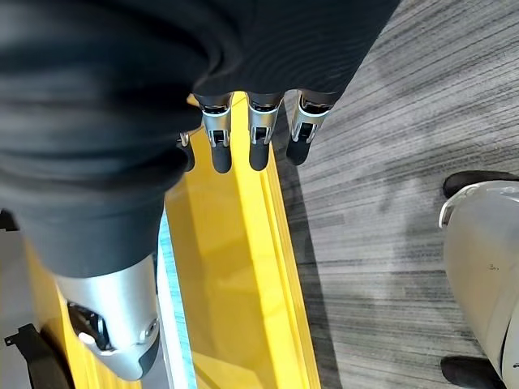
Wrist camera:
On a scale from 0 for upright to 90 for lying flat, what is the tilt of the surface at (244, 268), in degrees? about 86°
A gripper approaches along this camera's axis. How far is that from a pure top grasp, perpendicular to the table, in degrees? about 37°
